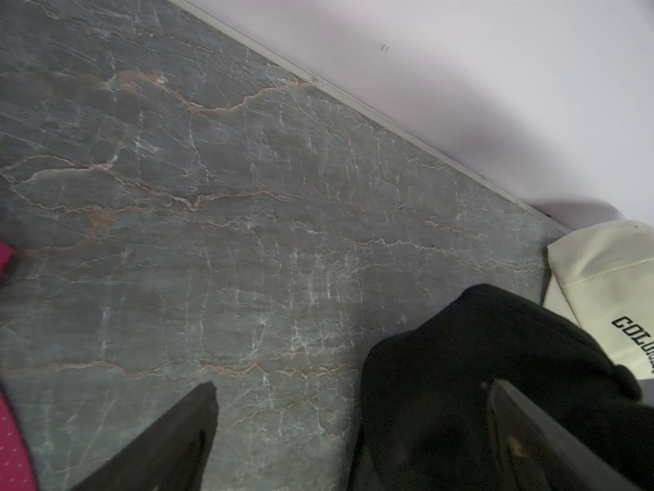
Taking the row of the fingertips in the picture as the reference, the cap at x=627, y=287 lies above it.
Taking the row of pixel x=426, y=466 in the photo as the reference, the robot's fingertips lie above it.
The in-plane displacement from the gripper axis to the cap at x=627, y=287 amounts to 29 centimeters to the right and 8 centimeters down.
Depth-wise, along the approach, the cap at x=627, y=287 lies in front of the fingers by 17 centimeters.
